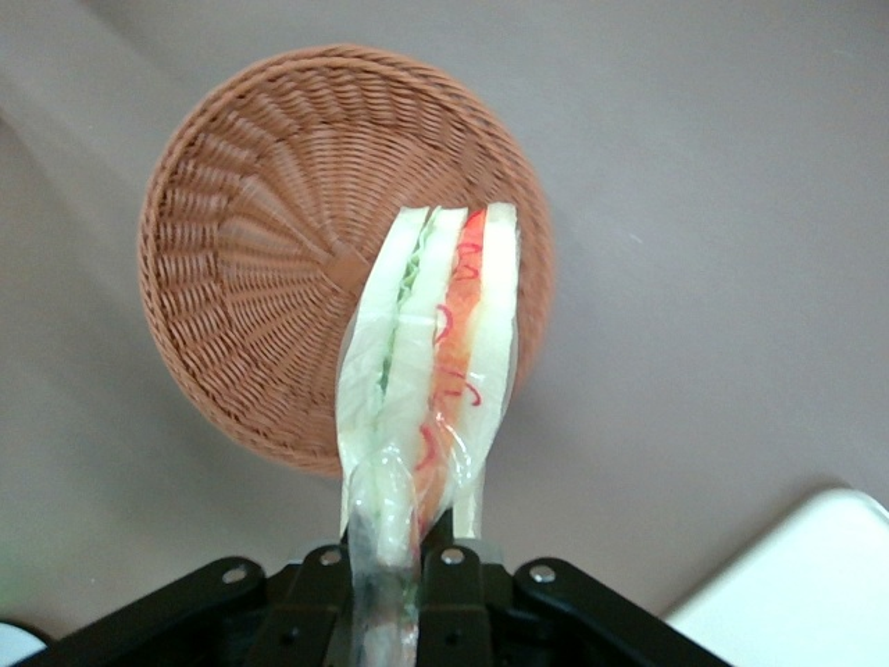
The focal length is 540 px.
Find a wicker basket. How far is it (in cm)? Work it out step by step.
Position in the image: (279, 186)
Edge pixels: (155, 338), (524, 157)
Apparent span = √((524 - 155)² + (338 - 157)²) = 411 px
Physical span ≈ 28.8 cm
Depth = focal length · physical span / apparent span = 540 · 28.8 / 411 = 37.8 cm
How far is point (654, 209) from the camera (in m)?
0.39
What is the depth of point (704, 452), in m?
0.42
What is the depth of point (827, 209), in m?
0.38
